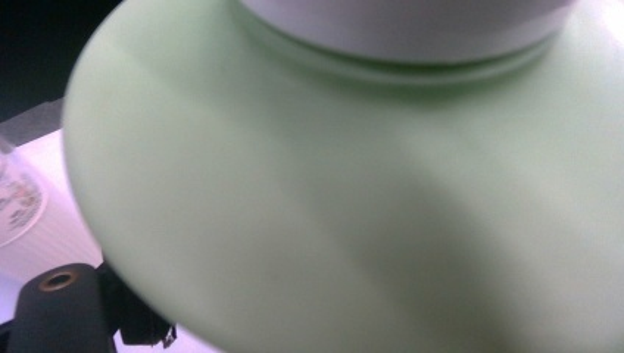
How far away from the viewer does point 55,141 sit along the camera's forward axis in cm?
38.0

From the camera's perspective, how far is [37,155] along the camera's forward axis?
1.202 feet
